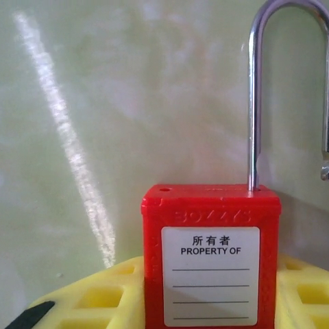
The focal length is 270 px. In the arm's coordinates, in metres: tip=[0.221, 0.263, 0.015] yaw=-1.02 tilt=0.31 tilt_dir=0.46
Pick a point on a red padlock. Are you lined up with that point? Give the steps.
Red padlock: at (211, 264)
Where the gripper would land: (209, 269)
Offset right in the picture ≈ 0.000 m
Offset up in the picture ≈ 0.012 m
Picture right, in the arm's axes = (cos(yaw), sin(yaw)) = (cos(-1.02), sin(-1.02)) = (0.523, -0.852)
Picture up, in the arm's axes = (-sin(yaw), cos(yaw)) = (0.852, 0.523)
Move = offset right * picture right + offset up * picture up = 0.000 * (0.523, -0.852) + 0.012 * (0.852, 0.523) = (0.010, 0.006) m
Target = tip + move = (0.221, 0.263) + (0.010, 0.006) = (0.231, 0.269) m
Length of the move = sqrt(0.010^2 + 0.006^2) = 0.012 m
Lined up (within 0.02 m)? 0.012 < 0.02, so yes
